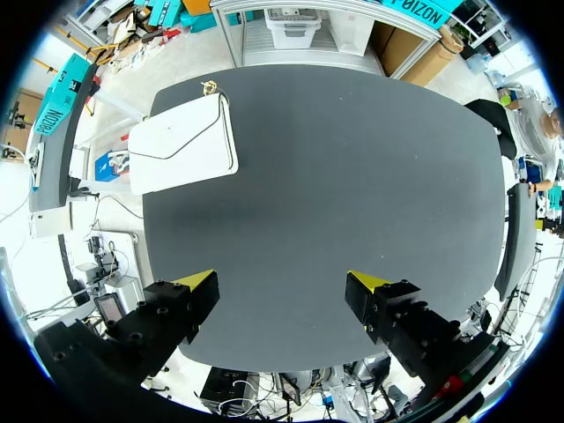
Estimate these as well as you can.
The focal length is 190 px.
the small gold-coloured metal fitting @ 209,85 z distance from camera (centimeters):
24.1
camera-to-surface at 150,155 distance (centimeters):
24.0
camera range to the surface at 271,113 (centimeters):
30.8
